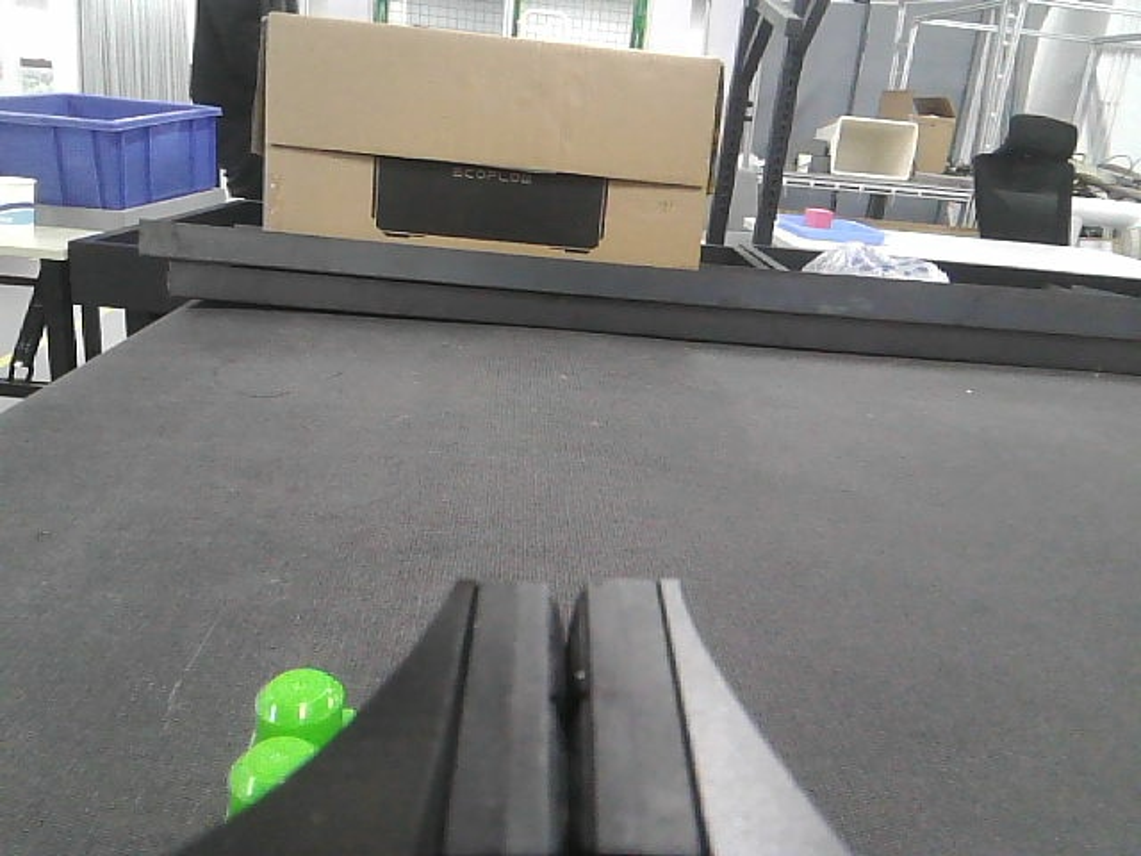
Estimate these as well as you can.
the cardboard box at pixel column 437, row 138 width across (cm)	21
length estimate for the cardboard box at pixel column 437, row 138 (cm)	45
more distant: the cardboard box at pixel column 437, row 138 or the blue bin at pixel column 97, row 152	blue bin
